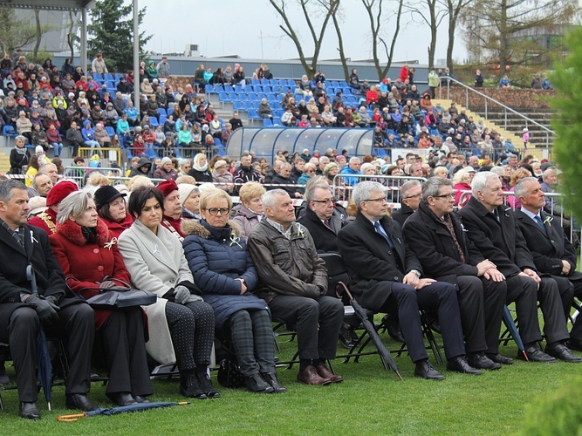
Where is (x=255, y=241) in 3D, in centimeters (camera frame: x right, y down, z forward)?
(-29, 19, 1256)

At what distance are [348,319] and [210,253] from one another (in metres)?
1.71

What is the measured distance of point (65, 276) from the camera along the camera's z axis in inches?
438

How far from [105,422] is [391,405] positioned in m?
2.07

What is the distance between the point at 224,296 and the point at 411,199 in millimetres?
4171

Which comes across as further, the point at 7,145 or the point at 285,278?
the point at 7,145

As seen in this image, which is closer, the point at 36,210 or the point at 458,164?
the point at 36,210

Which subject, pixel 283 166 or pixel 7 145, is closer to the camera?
pixel 283 166

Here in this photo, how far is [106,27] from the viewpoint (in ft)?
260

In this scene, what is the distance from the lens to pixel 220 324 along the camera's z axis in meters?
11.6

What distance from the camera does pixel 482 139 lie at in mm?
59140

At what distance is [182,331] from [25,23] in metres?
46.4

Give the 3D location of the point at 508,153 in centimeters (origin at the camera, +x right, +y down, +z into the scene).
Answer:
(735, -217, 5322)

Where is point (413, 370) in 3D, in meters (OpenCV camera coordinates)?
(1.01, 1.26, 13.04)

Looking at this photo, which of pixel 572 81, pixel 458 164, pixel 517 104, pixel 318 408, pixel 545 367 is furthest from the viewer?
pixel 517 104

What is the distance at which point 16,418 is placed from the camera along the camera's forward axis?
9.96m

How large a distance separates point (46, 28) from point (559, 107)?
51.7 meters

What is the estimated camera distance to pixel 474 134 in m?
59.5

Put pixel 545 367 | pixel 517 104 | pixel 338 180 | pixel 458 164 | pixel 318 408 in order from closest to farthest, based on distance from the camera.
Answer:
pixel 318 408
pixel 545 367
pixel 338 180
pixel 458 164
pixel 517 104

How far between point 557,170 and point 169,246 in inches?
324

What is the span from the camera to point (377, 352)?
13111 mm

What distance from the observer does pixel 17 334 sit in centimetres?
1009

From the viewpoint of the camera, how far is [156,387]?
39.2ft
